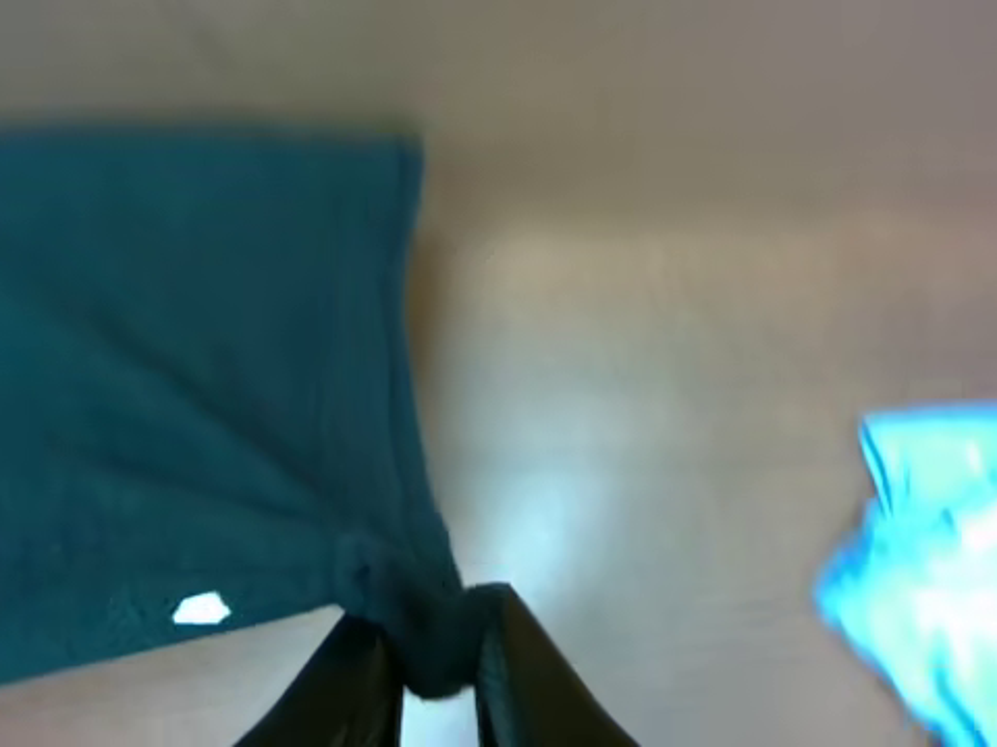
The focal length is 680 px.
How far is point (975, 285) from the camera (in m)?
0.441
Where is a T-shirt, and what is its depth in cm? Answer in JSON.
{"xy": [69, 374], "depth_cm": 40.4}
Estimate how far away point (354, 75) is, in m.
0.338
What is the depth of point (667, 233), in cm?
47.8
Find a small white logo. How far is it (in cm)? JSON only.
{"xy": [200, 609], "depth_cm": 40.4}
